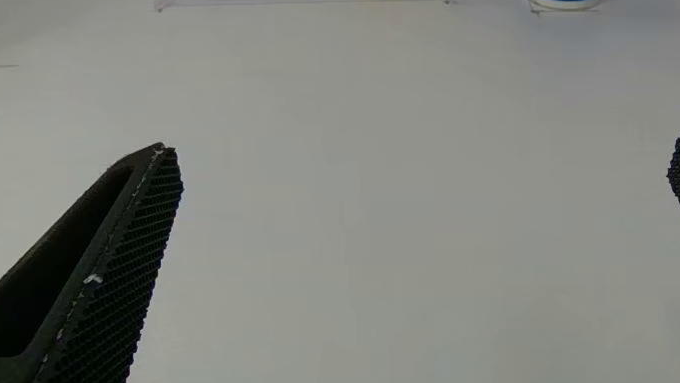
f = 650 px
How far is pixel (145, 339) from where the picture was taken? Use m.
0.271 meters

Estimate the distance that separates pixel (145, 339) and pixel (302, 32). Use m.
0.279 meters

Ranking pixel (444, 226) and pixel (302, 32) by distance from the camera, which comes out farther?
Pixel (302, 32)

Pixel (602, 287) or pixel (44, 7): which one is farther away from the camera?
Pixel (44, 7)

